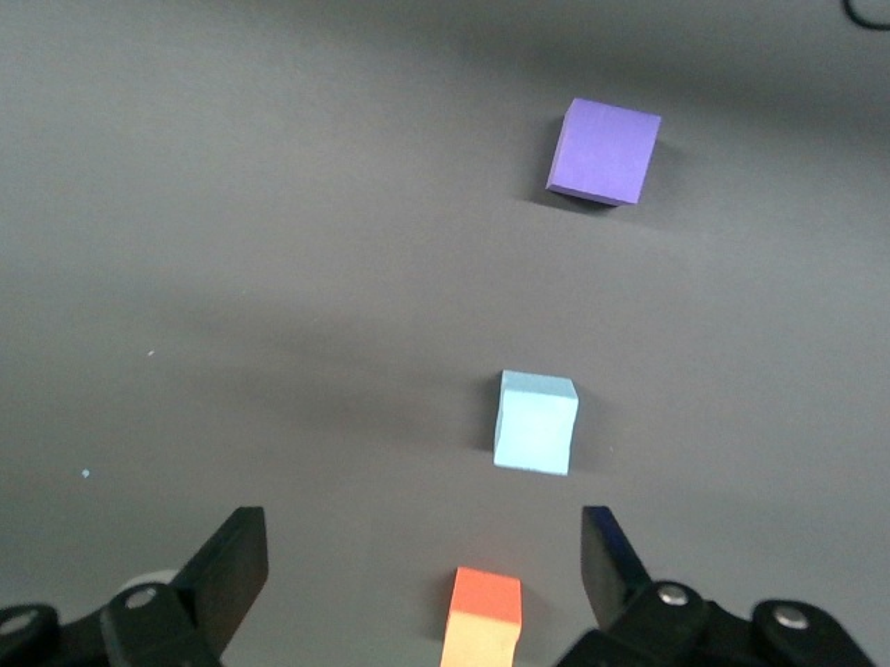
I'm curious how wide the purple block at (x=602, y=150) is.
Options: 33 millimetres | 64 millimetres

64 millimetres

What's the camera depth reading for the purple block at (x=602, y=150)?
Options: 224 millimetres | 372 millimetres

372 millimetres

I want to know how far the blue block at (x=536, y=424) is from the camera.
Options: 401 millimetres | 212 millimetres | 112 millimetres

401 millimetres

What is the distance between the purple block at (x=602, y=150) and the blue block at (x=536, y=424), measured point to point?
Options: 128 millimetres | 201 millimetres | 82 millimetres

201 millimetres

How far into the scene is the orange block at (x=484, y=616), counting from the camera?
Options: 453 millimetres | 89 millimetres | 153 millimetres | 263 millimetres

453 millimetres

